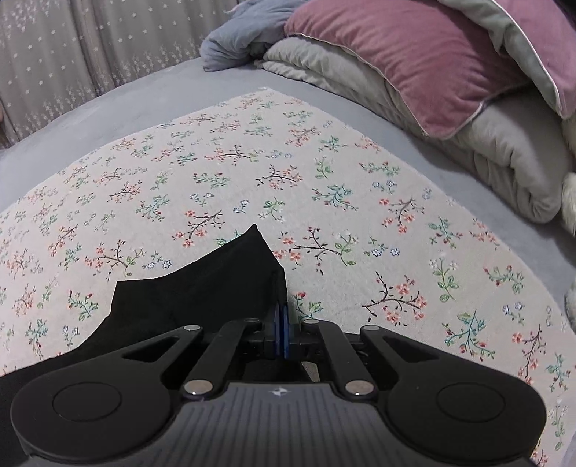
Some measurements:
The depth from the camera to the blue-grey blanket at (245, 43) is 65 cm.
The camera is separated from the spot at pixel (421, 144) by 36 cm.
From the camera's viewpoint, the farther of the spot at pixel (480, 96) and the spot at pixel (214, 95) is the spot at pixel (214, 95).
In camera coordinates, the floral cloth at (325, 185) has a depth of 29 cm.
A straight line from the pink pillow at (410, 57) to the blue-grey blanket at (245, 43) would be 56 cm long.
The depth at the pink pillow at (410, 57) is 28 cm.
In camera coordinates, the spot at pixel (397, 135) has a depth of 38 cm.
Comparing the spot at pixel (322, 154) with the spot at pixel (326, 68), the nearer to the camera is the spot at pixel (322, 154).
